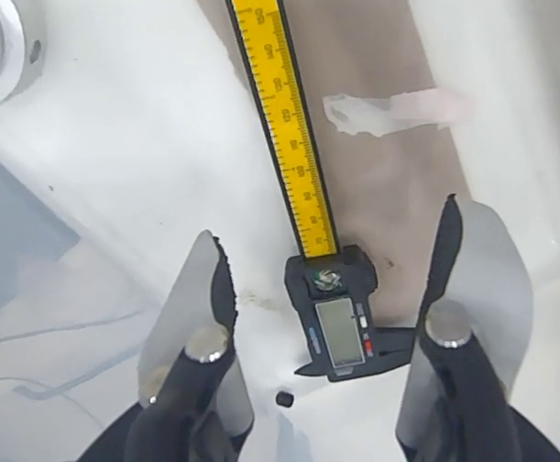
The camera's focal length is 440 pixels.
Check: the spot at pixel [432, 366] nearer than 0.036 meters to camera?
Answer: nope
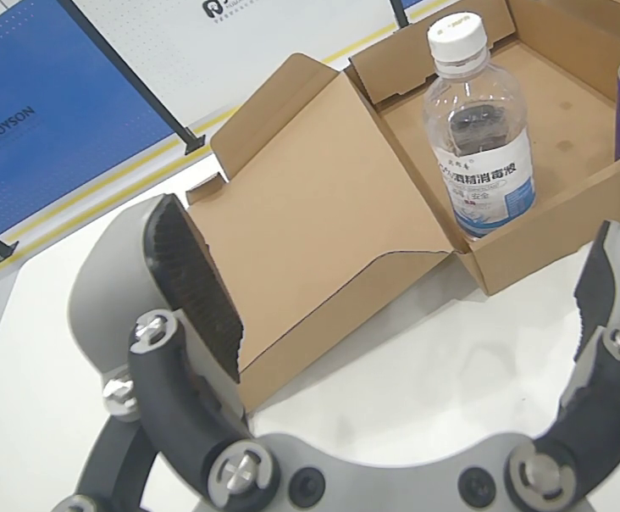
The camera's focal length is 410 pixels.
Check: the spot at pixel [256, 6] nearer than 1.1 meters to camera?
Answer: nope
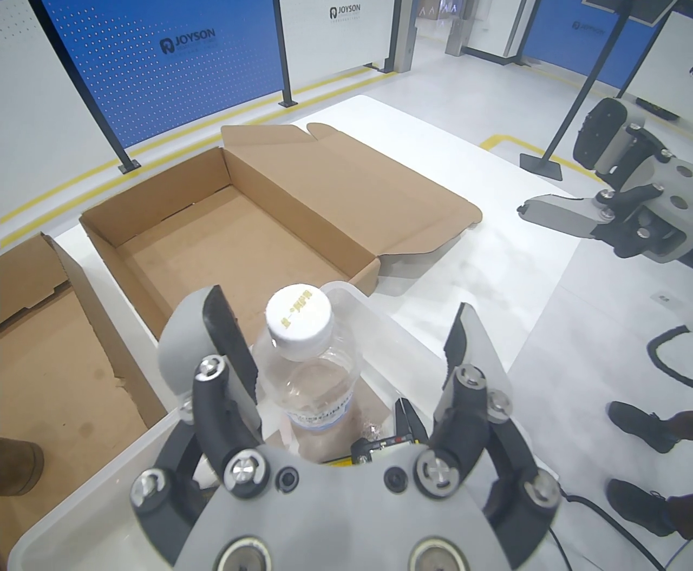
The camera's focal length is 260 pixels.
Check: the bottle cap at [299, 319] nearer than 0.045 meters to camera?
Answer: nope
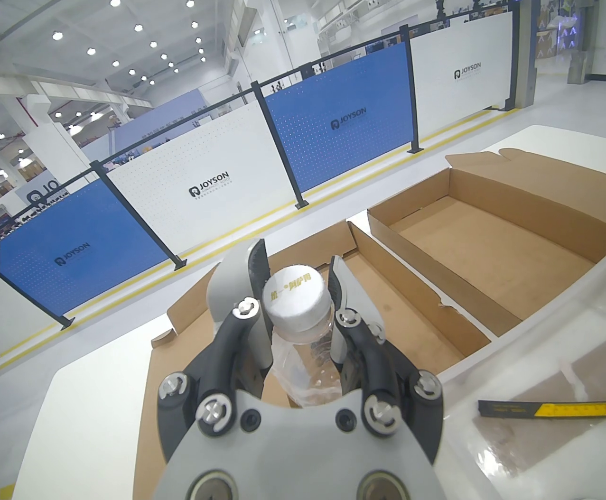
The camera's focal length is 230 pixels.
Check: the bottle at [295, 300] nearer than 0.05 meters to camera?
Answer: nope
